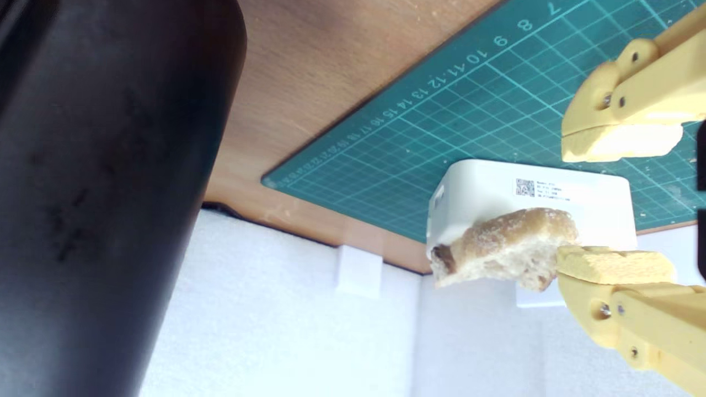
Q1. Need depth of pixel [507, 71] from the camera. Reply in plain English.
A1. The camera is 24 centimeters from pixel [507, 71].

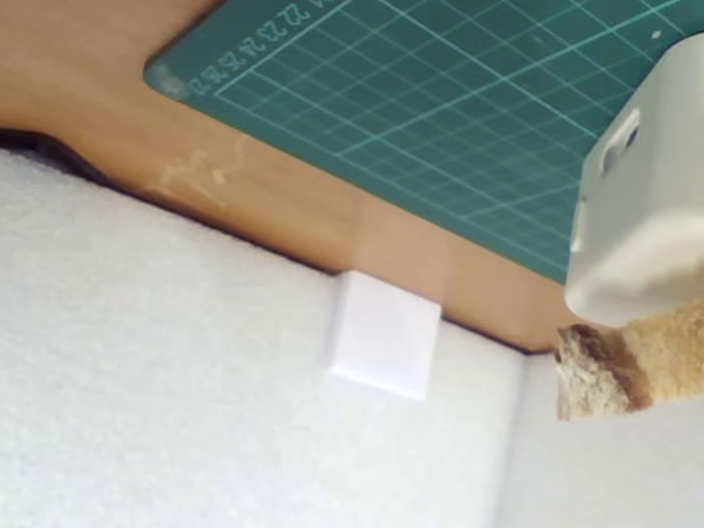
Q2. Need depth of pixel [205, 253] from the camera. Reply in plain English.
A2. The camera is 50 centimeters from pixel [205, 253].

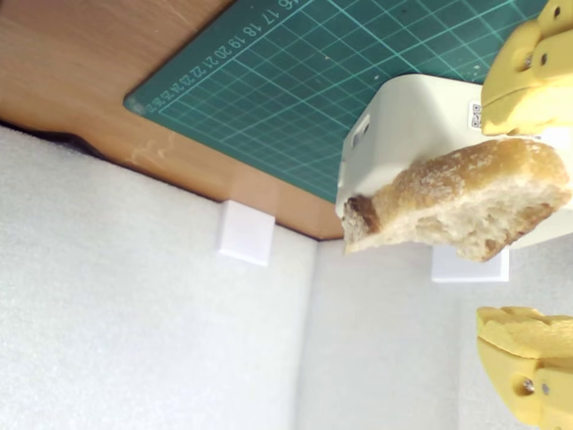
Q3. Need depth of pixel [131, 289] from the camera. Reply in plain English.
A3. The camera is 47 centimeters from pixel [131, 289].

